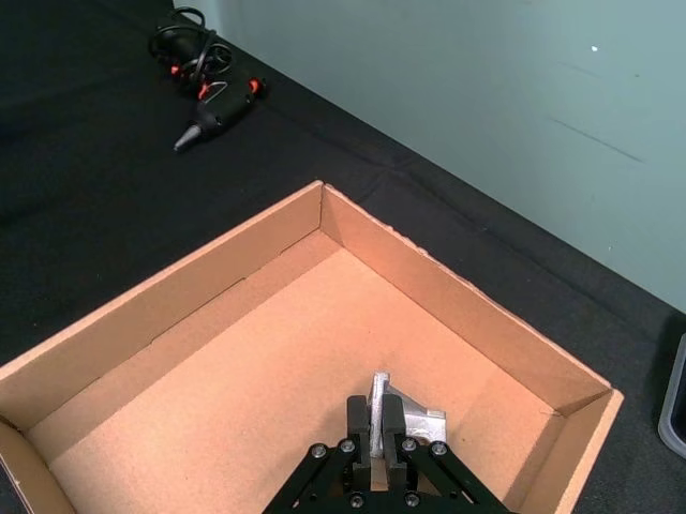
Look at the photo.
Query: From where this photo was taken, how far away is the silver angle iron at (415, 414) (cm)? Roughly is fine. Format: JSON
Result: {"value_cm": 17}
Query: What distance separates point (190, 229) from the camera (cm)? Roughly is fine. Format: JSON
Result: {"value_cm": 28}
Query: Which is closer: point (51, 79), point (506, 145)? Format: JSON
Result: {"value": "point (51, 79)"}
